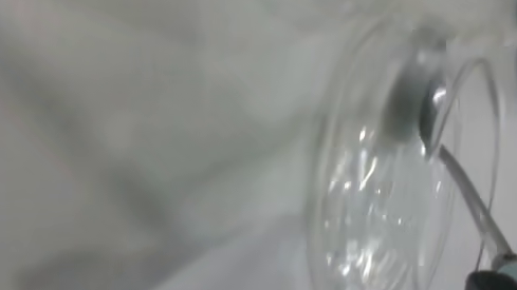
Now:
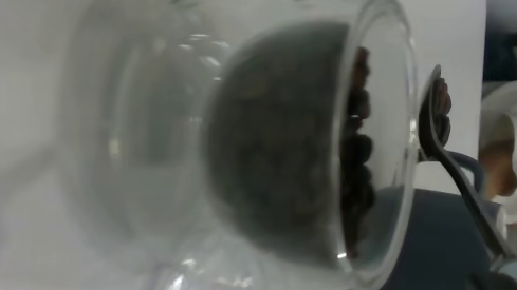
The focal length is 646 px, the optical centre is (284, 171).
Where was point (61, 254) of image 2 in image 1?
[194, 11]
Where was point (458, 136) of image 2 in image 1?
out of view
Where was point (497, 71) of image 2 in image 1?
out of view
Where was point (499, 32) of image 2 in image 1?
out of view
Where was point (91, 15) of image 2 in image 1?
out of view
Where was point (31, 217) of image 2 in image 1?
out of view
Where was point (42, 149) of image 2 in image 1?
out of view
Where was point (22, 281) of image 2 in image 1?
[143, 54]
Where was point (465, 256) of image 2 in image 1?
out of view
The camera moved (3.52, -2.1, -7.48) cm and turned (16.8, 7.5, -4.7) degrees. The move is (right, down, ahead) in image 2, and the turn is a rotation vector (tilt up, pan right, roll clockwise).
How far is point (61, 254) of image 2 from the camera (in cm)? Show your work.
Same point in image 1: (194, 11)
Lens distortion: small
Corrected for the turn = (194, 11) rotated by (-16.8, -7.5, 4.7) degrees = (115, 192)
Shift in y = 192 - 254 = -62 px
Pixels from centre = 192 - 171 = 21 px
Depth = (focal length · move down - pixels from centre · move ahead) / shift = (646 · (-2.1) - 21 · (-7.48)) / (-62) = (-1356.6 - (-157.08)) / (-62) = -1199.52 / (-62) = 19.3 cm
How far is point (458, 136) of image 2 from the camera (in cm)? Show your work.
Same point in image 1: out of view, so can't triangulate
Depth by eye ≈ 76.9 cm
